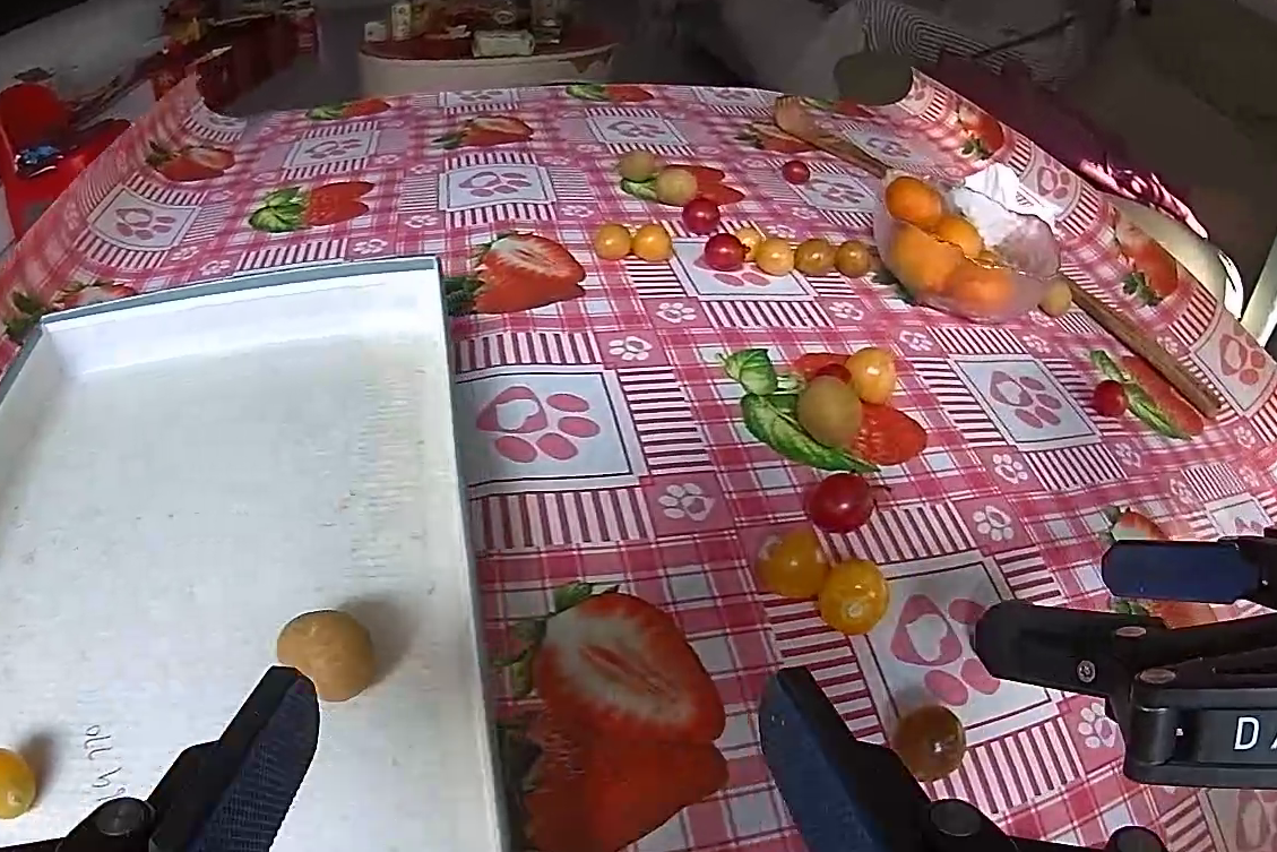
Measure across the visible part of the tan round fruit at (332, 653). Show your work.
Real span ≈ 2.8 cm
Edge pixels: (293, 619), (370, 685)
Apparent span = √((370 − 293)² + (685 − 619)²) = 101 px
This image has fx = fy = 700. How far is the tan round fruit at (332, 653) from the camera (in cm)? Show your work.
Depth = focal length × real span / apparent span = 700 × 2.8 / 101 = 19.4 cm
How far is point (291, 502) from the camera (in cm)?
24.0
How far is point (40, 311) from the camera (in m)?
0.313
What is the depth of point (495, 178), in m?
0.441
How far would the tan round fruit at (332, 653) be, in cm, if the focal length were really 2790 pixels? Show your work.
Depth = focal length × real span / apparent span = 2790 × 2.8 / 101 = 77.3 cm
